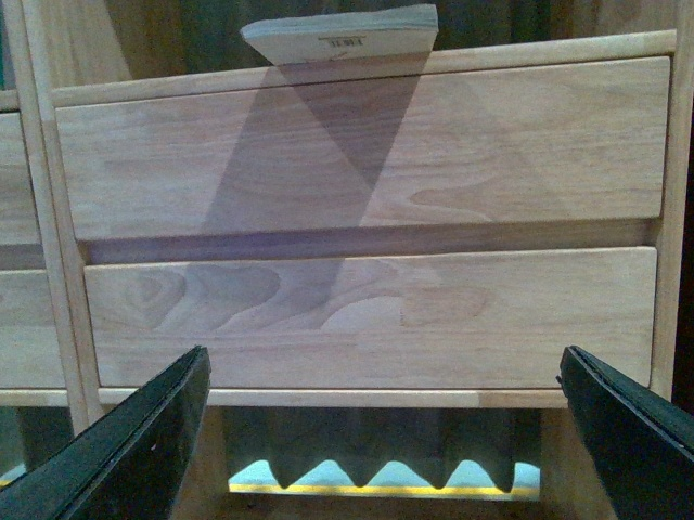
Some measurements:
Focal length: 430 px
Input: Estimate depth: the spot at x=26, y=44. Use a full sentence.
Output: The spot at x=26, y=44 lies at roughly 418 millimetres from the camera.
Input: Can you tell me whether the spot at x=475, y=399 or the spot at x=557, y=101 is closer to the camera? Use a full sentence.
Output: Comparing the spot at x=475, y=399 with the spot at x=557, y=101, the nearer to the camera is the spot at x=557, y=101.
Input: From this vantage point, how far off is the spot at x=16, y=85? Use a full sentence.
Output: The spot at x=16, y=85 has a depth from the camera of 428 millimetres.
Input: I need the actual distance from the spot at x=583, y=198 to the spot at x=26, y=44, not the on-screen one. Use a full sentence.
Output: The distance separating the spot at x=583, y=198 and the spot at x=26, y=44 is roughly 544 millimetres.
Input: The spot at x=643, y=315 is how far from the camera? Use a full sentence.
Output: From the lens, the spot at x=643, y=315 is about 382 millimetres away.
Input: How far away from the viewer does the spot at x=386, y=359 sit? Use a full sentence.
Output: From the lens, the spot at x=386, y=359 is about 423 millimetres away.
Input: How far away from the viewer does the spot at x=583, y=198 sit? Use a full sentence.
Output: From where the picture was taken, the spot at x=583, y=198 is about 373 millimetres away.
